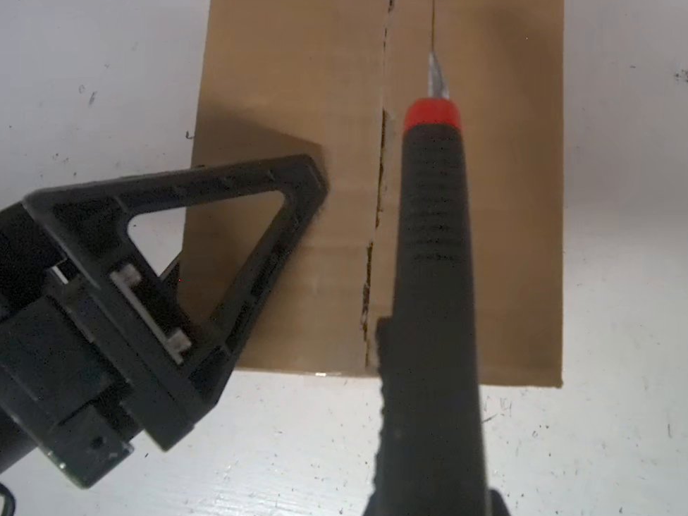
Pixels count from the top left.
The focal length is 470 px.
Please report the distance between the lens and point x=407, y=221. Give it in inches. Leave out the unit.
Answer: 3.2
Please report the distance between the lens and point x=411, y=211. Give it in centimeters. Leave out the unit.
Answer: 8.1
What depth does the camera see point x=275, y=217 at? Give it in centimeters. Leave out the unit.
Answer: 16.5
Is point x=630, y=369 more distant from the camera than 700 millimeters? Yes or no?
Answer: no
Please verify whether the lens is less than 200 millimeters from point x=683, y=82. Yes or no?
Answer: no
